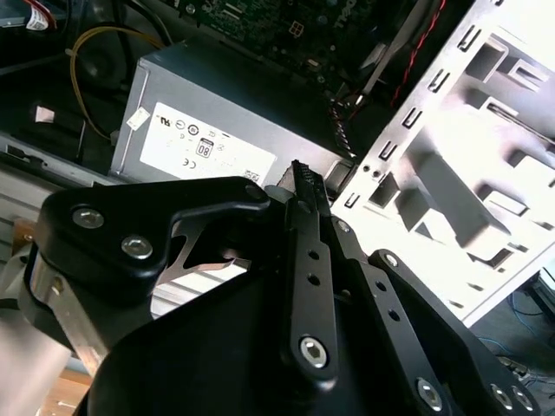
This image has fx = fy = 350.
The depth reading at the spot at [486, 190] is 38.4 cm.
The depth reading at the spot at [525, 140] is 35.7 cm.
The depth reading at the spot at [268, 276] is 9.1 cm.
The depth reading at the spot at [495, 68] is 28.7 cm.
